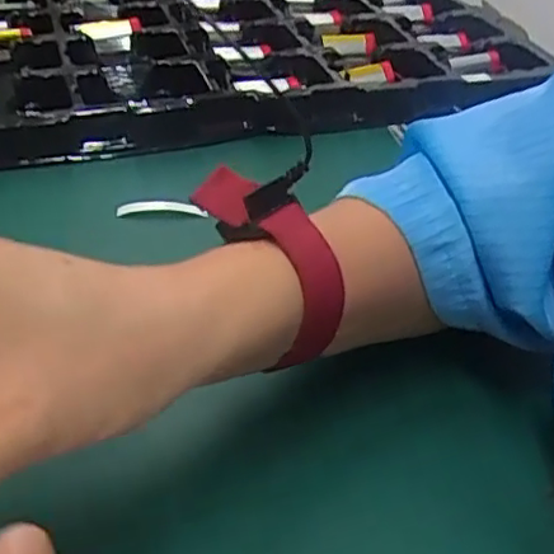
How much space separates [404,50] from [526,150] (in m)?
0.300

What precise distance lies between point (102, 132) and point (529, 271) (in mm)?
271

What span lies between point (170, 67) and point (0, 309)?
0.342 metres

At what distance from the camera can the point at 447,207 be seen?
274mm

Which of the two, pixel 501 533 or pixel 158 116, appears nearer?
pixel 501 533

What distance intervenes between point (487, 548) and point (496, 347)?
0.292 ft

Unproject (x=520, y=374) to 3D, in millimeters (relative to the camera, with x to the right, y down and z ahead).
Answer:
(99, 40, 299)

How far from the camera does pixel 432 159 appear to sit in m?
0.303

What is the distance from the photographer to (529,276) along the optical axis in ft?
0.867

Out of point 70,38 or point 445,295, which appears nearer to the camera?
point 445,295

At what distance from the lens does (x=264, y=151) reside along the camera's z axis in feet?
1.525

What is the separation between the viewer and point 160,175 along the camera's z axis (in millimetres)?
448

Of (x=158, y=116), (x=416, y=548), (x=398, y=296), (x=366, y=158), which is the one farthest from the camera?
(x=366, y=158)

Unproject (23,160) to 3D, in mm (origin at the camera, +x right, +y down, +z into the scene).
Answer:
(-146, -67, 420)

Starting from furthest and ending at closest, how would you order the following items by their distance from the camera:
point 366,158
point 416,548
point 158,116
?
point 366,158, point 158,116, point 416,548

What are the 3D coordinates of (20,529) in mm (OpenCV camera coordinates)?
(-59, 58, 168)

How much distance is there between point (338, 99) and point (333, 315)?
259 millimetres

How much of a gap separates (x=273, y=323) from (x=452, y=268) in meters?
0.084

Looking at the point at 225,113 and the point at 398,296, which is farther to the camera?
the point at 225,113

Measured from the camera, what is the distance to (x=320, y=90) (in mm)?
467

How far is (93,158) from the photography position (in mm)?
437

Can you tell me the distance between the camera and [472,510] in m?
0.257

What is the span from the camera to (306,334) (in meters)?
0.246
